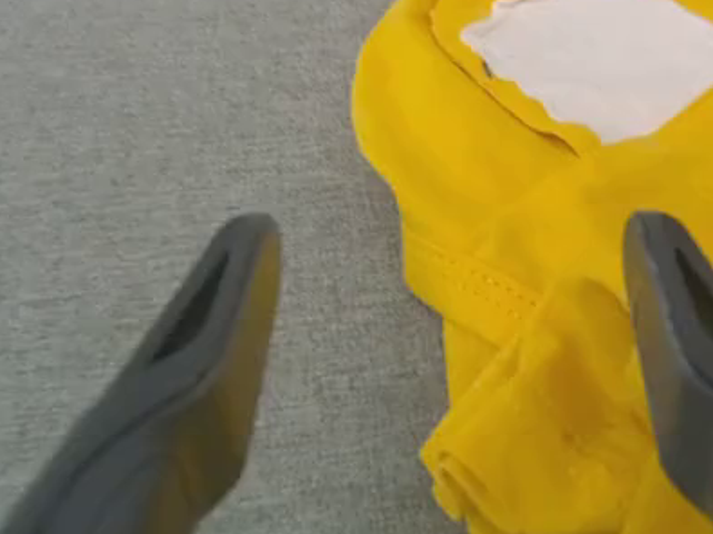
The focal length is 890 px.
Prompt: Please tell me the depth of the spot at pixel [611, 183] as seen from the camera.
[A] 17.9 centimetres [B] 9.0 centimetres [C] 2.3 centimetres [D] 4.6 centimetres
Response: A

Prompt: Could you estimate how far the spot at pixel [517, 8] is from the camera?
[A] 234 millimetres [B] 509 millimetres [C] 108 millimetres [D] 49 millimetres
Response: A

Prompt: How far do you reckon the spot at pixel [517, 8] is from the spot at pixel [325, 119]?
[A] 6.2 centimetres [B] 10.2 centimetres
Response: A

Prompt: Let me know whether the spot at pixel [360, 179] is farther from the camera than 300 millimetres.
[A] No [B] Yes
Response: A

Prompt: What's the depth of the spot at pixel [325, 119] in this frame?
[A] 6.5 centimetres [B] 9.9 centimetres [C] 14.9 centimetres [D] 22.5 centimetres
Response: D

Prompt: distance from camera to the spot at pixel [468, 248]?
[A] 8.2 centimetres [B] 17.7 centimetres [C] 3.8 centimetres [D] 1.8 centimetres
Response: B

